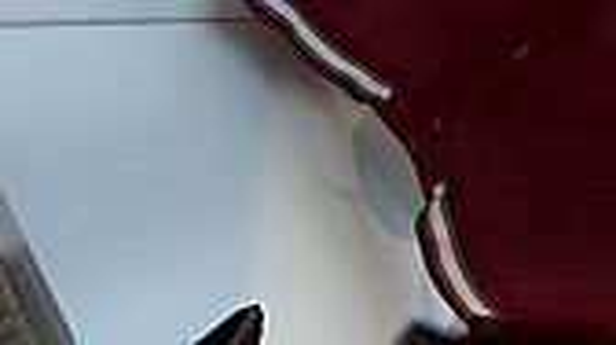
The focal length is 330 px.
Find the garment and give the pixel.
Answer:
(533, 137)

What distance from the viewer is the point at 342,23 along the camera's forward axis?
9.96 inches

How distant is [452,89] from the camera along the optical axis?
10.15 inches

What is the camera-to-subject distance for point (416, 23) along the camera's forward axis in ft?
0.773

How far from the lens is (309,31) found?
0.265 meters

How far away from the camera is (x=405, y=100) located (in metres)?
0.280

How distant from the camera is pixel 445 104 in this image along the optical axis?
0.265 m
